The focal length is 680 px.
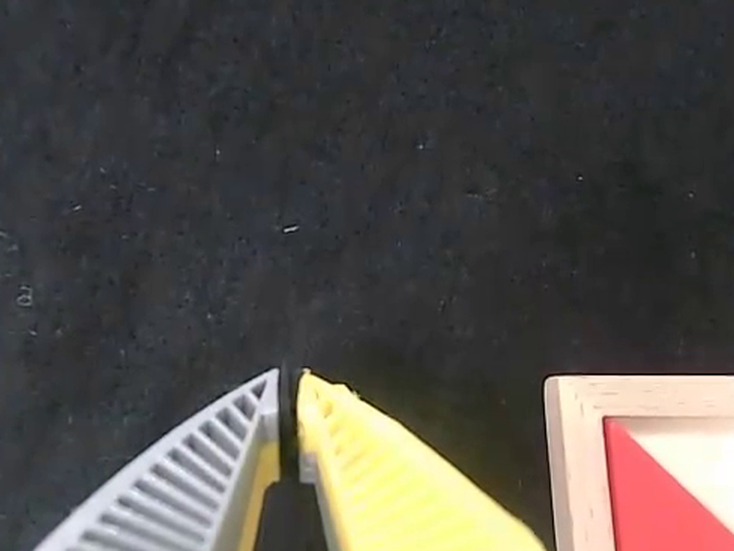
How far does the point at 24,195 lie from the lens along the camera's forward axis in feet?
0.545

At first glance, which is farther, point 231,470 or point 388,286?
point 388,286

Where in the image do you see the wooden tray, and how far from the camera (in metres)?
(575,491), 0.158 metres

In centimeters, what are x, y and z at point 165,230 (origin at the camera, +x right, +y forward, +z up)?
(-5.1, 16.9, 1.1)

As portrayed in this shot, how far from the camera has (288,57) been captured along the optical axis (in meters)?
0.186

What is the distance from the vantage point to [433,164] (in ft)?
0.604

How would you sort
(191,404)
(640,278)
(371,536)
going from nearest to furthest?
(371,536)
(191,404)
(640,278)

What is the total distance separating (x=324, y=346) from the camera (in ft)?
0.550

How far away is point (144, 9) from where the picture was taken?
0.183 meters

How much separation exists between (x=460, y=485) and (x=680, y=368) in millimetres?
105

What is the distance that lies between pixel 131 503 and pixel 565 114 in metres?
0.153

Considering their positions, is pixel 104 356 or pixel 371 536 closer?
pixel 371 536

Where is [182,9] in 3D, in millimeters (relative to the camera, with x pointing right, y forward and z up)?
(-50, 185, 72)

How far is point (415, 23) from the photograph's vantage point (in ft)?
0.636

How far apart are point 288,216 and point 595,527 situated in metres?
0.103

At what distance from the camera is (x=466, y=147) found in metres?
0.187

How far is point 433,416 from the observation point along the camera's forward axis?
0.168m

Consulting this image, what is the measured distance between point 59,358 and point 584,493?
126mm
